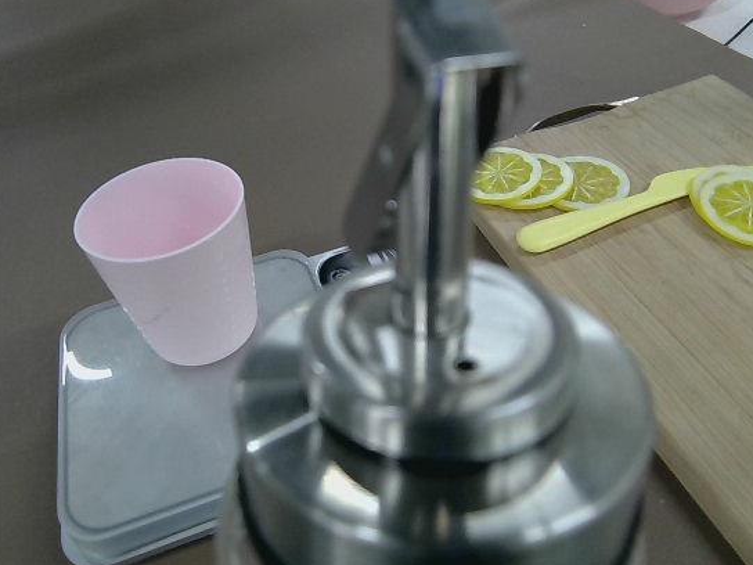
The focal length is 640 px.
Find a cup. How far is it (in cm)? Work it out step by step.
Location: (161, 230)
Edge pixels: (131, 170), (246, 338)
Span in the image = sqrt((246 - 131)^2 + (338 - 170)^2) = 204 px
Actual span: about 10.0 cm
Distance = focal length * actual span / span in the image = 640 * 10.0 / 204 = 31.4 cm
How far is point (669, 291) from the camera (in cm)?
35.4
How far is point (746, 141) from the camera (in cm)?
43.8
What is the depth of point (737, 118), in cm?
45.9
